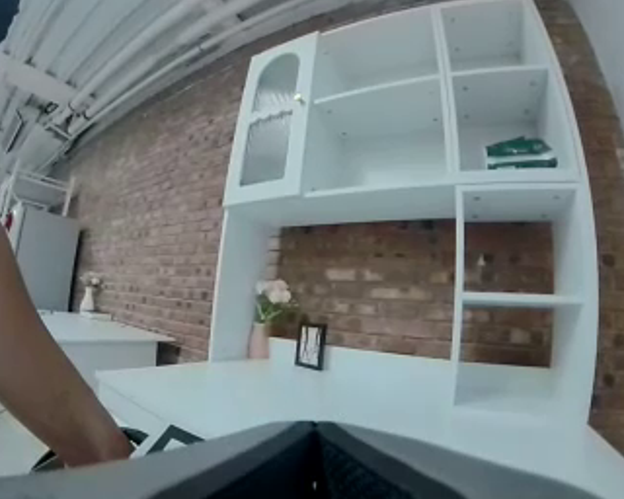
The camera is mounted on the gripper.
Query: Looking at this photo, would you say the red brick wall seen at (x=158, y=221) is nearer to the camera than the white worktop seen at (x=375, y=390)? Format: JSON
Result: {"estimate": false}
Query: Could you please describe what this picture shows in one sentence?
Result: A white desk with a hutch of shelves stands against a brick wall, with a vase of flowers and a small framed picture on it, and a person's arm at the left.
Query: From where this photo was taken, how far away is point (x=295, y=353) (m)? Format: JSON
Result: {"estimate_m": 0.997}
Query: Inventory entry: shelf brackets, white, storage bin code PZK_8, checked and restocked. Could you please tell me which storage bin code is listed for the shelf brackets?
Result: PZK_8
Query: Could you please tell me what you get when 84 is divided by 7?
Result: It is 12
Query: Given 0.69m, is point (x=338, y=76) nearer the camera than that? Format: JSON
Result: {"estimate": false}
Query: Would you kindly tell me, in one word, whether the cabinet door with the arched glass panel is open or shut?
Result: Shut
